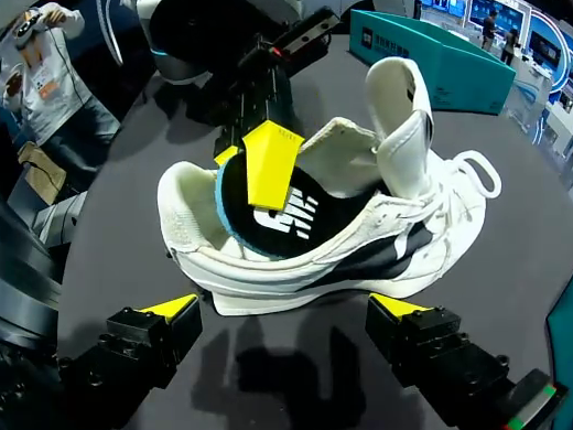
[INFO] the shoe at [312, 254] distance from the point at [116, 154]: 0.41 m
[INFO] farther of the shoe at [312, 254] and the point at [400, 146]: the shoe at [312, 254]
[INFO] the insole at [284, 215] distance from viewpoint: 0.12 m
[INFO] range delta the point at [116, 154] minus the point at [332, 18]: 0.24 m
[INFO] the point at [301, 318] z-depth: 0.18 m
[INFO] the point at [235, 187] z-depth: 0.11 m
[INFO] point-to-point distance the insole at [284, 215]–the point at [332, 18]: 0.12 m
